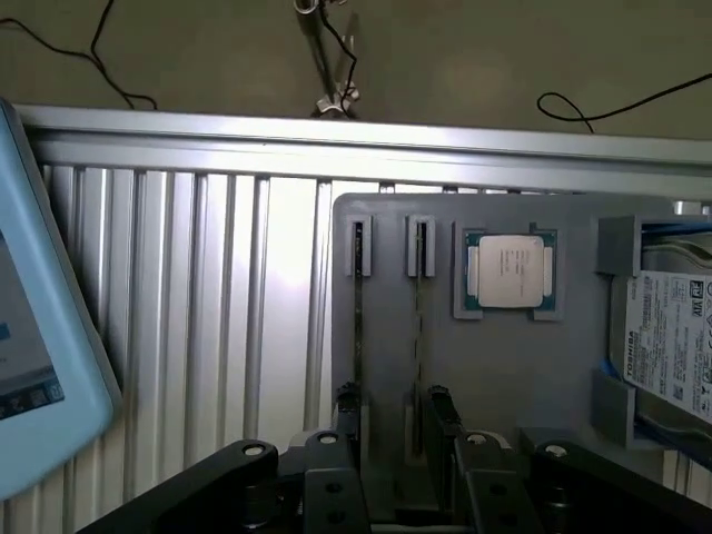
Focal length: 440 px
- hard drive (x, y): (669, 334)
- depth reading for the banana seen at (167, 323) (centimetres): Not in the image.
- camera depth of the ribbed metal bench seen at (200, 313) (centimetres): 28
- pixel (295, 314) to the processor seen at (510, 270) dist (centimetres): 13
